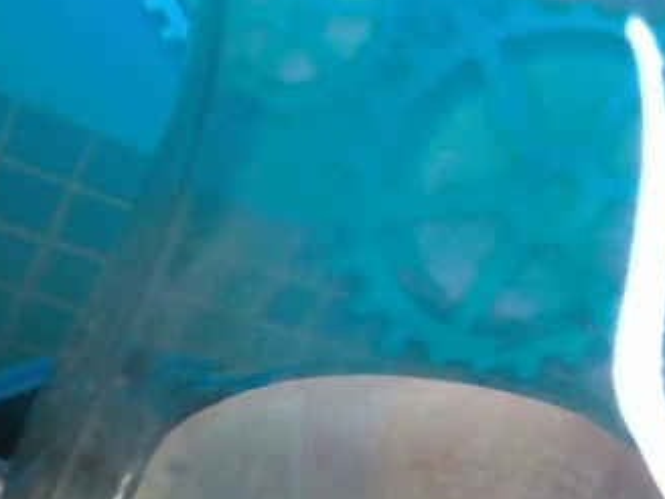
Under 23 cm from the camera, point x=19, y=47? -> no
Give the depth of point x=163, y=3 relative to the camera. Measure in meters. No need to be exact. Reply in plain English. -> Point x=163, y=3 lies at roughly 0.37 m from the camera.
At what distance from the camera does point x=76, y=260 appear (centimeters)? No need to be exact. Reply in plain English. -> The camera sees point x=76, y=260 at a depth of 43 cm.
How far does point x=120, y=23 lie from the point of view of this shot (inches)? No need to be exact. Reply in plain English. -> Point x=120, y=23 lies at roughly 15 in from the camera.
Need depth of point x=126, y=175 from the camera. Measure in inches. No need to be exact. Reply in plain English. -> Point x=126, y=175 has a depth from the camera of 16 in.
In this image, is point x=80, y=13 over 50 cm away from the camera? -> no
